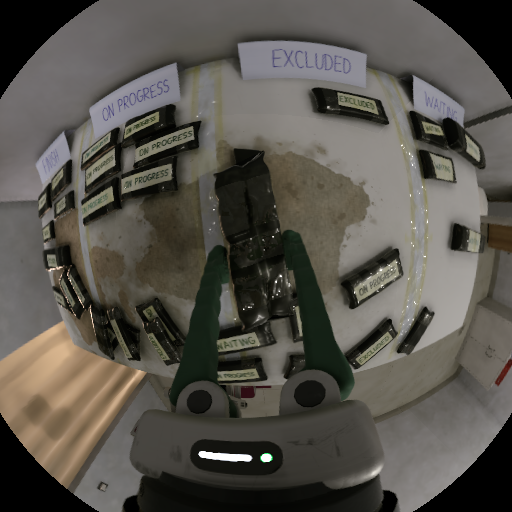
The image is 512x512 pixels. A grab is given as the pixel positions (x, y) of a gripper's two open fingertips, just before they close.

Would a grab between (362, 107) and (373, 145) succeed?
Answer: No

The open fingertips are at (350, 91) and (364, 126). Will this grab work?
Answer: Yes

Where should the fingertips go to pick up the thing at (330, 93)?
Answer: [[344, 87], [357, 129]]

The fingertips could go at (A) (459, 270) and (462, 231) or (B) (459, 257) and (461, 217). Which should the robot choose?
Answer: B

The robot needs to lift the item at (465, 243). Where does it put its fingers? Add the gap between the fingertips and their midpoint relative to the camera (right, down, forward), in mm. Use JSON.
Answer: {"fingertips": [[465, 256], [468, 225]], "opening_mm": 69, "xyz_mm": [462, -33, 196]}

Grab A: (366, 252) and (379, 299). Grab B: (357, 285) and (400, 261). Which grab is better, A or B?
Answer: A

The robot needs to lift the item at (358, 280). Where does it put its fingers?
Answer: [[367, 258], [378, 295]]

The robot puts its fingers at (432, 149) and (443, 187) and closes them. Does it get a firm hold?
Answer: Yes

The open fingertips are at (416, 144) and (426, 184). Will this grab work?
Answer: No

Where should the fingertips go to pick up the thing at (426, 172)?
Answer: [[433, 149], [440, 186]]

